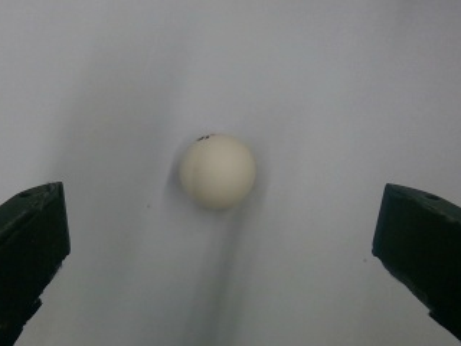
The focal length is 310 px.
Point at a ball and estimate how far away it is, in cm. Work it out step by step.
Location: (218, 170)
Opposite edges: (193, 201), (241, 141)
Size in pixels = √((241 - 193)² + (201 - 141)²) = 77 px
True size ≈ 4.0 cm
Depth = focal length · true size / size in pixels = 310 · 4.0 / 77 = 16.1 cm
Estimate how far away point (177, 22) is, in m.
0.213
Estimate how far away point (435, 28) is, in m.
0.188
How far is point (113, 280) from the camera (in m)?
0.192
